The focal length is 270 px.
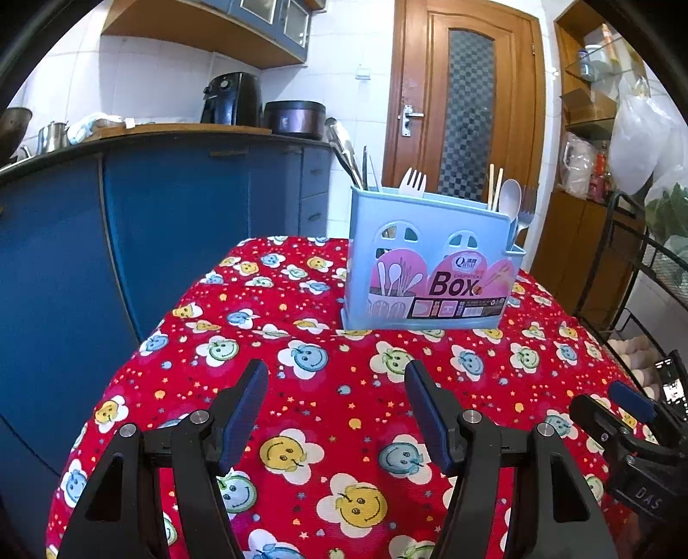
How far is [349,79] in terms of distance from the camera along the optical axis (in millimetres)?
1095

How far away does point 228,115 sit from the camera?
74.4 centimetres

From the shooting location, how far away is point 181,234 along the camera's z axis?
0.526 m

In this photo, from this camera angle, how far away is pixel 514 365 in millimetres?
217

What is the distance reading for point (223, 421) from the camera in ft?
0.232

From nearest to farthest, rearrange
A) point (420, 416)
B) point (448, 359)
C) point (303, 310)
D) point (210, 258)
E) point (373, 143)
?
1. point (420, 416)
2. point (448, 359)
3. point (303, 310)
4. point (210, 258)
5. point (373, 143)

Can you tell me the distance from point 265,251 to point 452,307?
1.034 ft

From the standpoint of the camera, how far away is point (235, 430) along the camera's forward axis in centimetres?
7.2

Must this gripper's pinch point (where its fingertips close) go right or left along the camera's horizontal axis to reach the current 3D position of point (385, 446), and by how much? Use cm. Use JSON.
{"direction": "right", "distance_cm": 3.1}

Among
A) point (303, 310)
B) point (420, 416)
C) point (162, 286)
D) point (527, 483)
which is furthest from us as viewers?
point (162, 286)

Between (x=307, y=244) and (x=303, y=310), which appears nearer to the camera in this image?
(x=303, y=310)

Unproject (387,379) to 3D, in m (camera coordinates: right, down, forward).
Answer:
(0.039, 0.067, 0.201)

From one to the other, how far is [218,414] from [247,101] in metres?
1.086

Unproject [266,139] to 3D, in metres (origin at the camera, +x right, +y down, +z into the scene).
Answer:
(-0.229, -0.494, 0.717)

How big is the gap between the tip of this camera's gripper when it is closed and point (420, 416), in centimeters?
5.2

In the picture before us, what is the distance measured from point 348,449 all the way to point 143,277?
0.525 metres

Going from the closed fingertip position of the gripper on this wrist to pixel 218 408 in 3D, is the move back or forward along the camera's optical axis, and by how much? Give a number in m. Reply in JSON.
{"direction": "back", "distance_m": 0.054}

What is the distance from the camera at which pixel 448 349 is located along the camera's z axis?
0.747 feet

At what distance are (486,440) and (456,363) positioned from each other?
16.8 centimetres

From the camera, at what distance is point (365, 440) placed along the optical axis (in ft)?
0.510

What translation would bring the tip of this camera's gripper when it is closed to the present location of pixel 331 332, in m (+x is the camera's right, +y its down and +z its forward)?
(-0.007, 0.001, 0.122)

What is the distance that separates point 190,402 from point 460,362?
8.96 inches

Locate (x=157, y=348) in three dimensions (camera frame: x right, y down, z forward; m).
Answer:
(-0.165, 0.049, 0.197)

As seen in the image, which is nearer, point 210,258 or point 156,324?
point 156,324

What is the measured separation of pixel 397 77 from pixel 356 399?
148.6 centimetres

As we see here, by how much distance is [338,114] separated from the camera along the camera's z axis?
1.215m
